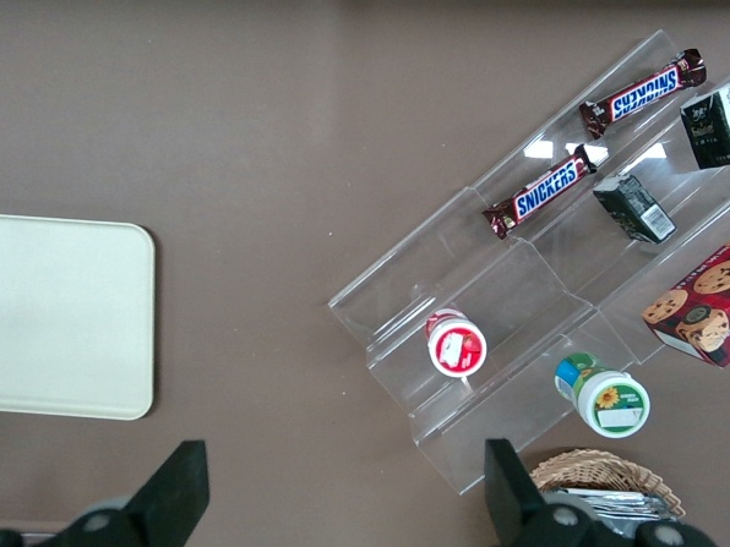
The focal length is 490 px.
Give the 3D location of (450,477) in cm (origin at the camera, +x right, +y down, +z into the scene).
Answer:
(9.1, 21.8, 51.5)

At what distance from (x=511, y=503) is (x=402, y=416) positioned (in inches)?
20.98

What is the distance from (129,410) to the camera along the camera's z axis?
2.134 ft

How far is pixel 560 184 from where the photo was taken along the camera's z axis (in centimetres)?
50.7

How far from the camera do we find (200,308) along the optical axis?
62.9cm

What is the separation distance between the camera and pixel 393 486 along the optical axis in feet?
2.100

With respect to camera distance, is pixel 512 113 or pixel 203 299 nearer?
pixel 512 113

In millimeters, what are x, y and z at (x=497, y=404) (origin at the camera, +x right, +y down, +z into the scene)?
(143, 141, 517)

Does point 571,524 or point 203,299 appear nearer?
point 571,524

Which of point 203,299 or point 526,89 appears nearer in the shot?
point 526,89

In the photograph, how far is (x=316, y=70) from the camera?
58.6 centimetres

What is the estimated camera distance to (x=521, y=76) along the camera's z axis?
22.51 inches

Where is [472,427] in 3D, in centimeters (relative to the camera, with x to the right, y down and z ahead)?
(11.5, 16.6, 51.7)

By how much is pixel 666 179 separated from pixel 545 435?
345mm

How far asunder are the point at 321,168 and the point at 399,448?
1.225 ft

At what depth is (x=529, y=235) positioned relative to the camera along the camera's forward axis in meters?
0.579

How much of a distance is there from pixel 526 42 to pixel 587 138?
0.439 feet

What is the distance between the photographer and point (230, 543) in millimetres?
668

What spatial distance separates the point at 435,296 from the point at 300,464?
28.6 centimetres

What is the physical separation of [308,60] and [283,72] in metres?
0.033

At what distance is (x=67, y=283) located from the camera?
2.093 ft
